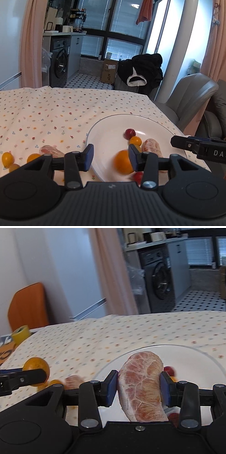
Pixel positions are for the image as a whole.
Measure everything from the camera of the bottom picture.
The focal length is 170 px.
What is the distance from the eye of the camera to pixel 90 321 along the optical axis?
0.567 m

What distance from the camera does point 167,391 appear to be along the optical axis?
0.309 ft

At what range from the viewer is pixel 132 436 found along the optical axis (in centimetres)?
5.2

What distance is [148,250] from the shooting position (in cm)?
152.9

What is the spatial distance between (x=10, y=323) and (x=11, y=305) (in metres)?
0.149

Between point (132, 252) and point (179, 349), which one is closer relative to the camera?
point (179, 349)

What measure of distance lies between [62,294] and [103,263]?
394mm

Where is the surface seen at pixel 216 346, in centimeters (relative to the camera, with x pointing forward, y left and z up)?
(29.0, -20.1, -1.2)

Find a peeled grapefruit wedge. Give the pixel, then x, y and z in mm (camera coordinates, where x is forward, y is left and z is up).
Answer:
(143, 386), at (116, -21, -32)

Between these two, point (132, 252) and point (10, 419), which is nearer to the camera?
point (10, 419)

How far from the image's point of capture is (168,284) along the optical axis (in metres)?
1.885

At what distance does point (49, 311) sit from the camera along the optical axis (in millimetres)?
1242

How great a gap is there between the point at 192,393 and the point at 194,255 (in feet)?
9.344

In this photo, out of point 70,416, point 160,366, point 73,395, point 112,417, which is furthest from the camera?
point 70,416

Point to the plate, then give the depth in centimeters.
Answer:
(201, 365), 23.4 centimeters

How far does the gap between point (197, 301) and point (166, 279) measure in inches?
24.40

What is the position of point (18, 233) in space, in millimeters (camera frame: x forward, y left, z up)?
(1027, 822, 841)

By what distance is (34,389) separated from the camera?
0.350 m

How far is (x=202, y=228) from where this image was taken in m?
1.874
